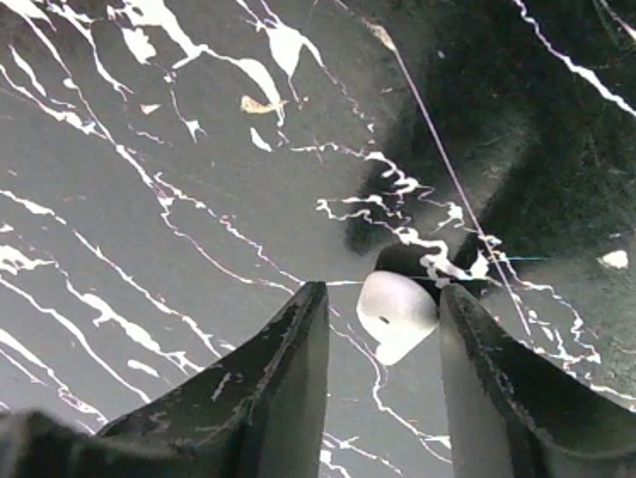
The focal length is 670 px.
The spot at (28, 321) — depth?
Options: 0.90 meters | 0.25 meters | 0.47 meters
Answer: 0.25 meters
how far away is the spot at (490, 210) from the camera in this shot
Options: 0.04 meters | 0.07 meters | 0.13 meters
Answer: 0.13 meters
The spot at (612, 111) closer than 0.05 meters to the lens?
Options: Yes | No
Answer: No
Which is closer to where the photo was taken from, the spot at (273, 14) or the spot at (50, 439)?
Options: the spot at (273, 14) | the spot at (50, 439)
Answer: the spot at (50, 439)
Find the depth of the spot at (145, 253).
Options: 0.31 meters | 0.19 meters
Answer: 0.19 meters
